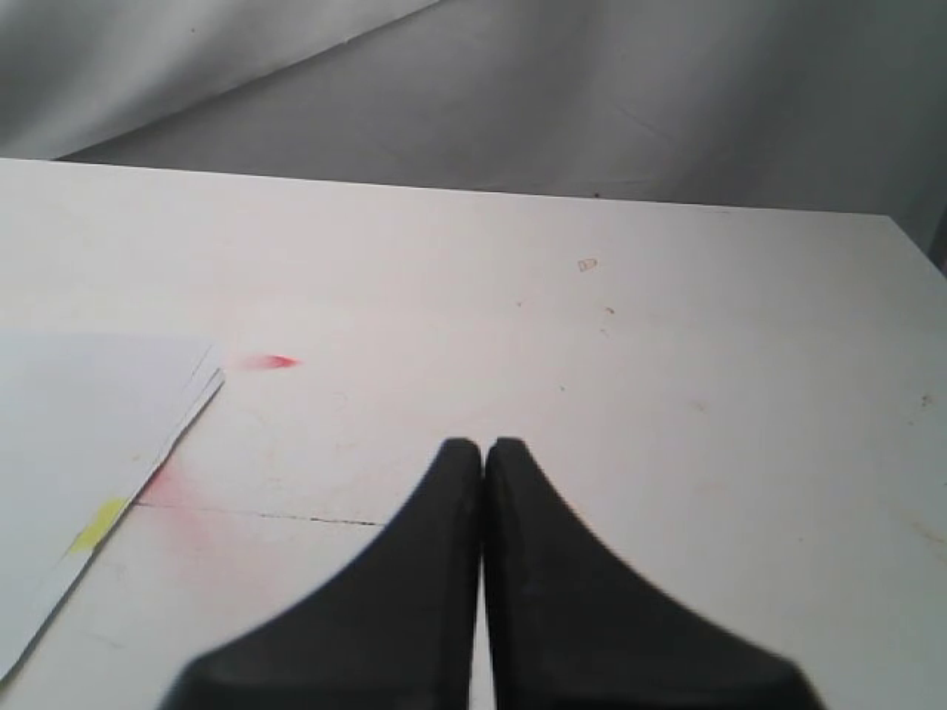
lateral correction for the paper located at (96, 407): left
the paper located at (96, 407) along-axis offset from the fingertips (millimeters): 256
